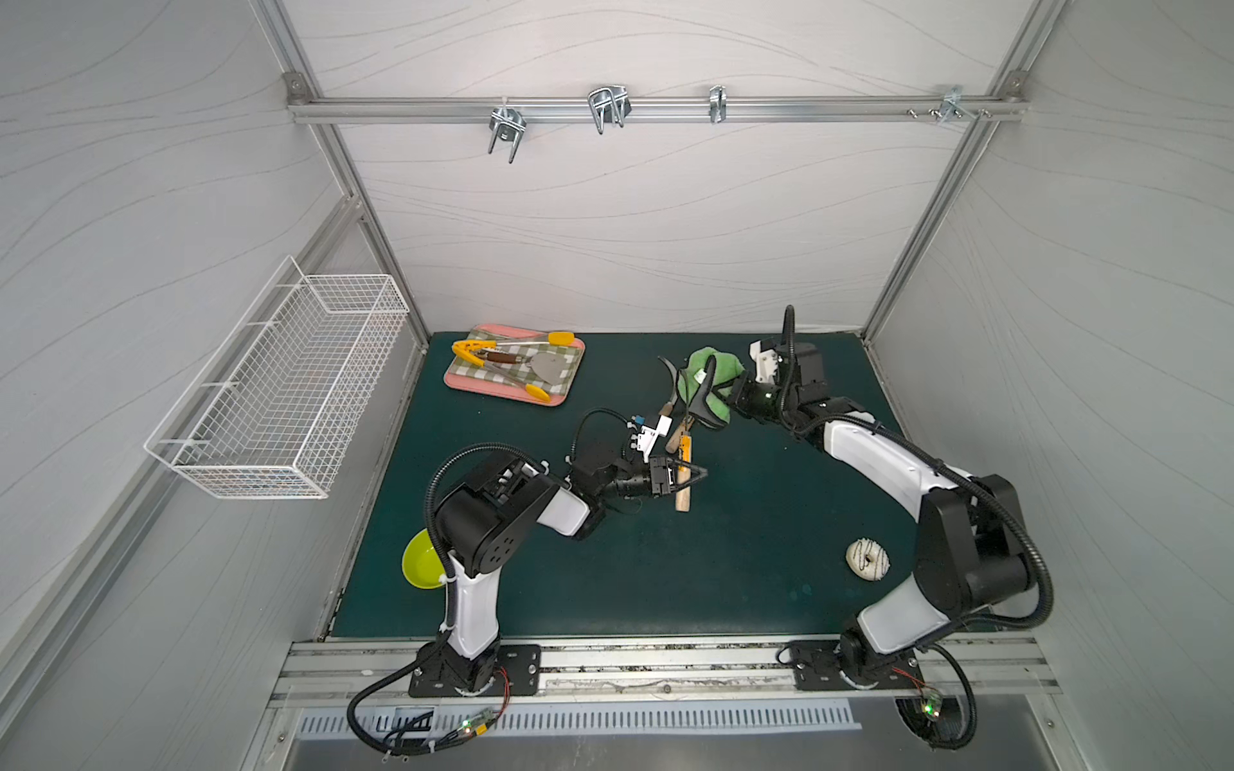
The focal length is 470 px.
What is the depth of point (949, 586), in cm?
46.6
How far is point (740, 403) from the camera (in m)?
0.793
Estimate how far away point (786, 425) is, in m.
0.702
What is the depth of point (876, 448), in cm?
57.2
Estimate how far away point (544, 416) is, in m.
1.089
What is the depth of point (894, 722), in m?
0.712
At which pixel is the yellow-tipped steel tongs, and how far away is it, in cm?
(468, 349), 116.2 cm
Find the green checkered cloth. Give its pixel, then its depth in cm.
(517, 361), 115.0 cm
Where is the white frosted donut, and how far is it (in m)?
(865, 557), 0.846 m
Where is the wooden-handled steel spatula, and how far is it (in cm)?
(546, 367), 115.0 cm
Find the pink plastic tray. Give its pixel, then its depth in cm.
(521, 390), 110.7 cm
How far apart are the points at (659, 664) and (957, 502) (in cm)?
53.4
